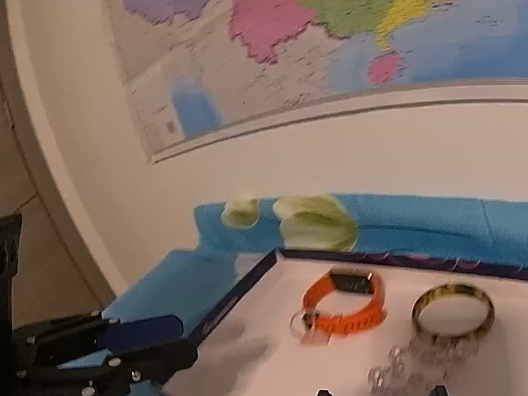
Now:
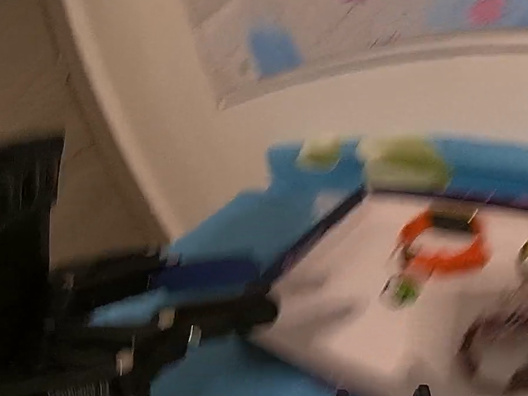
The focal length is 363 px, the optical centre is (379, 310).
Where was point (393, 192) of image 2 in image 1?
[302, 253]
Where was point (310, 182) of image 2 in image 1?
[234, 238]
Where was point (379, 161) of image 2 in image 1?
[292, 219]
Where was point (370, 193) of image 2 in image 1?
[282, 256]
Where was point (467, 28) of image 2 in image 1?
[367, 85]
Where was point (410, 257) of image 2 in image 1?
[312, 319]
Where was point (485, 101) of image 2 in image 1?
[387, 156]
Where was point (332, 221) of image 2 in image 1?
[246, 284]
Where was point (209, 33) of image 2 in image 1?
[139, 90]
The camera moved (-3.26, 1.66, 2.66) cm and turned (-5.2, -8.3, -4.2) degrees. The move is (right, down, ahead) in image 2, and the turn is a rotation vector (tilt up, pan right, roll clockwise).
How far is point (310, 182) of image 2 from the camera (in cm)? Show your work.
In image 1: (234, 238)
Lens distortion: too large to triangulate
Depth ≈ 48.2 cm
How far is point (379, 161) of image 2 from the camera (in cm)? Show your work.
In image 1: (292, 219)
Lens distortion: too large to triangulate
Depth ≈ 39.4 cm
